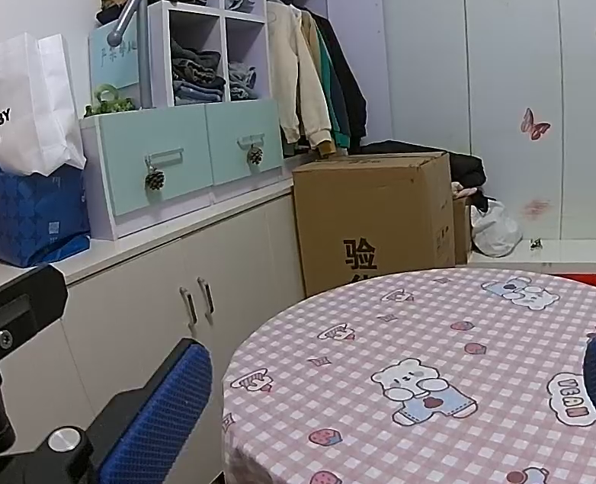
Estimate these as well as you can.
Give me the range from the camera to the round table at pixel column 442, row 347. Answer: 55.8 cm
What's the range from the camera to the spot at column 385, row 390? Answer: 49.3 cm
what depth is the spot at column 475, row 433 at Answer: 39.4 cm
Give me the range from the camera to the spot at column 314, row 152. Answer: 176.5 cm
The round table at pixel column 442, row 347 to the spot at column 314, row 152, how far? Answer: 130.1 cm
If you measured straight from the spot at column 548, row 78 to the spot at column 57, row 373 with a ruler, what would you get? Answer: 190.7 cm
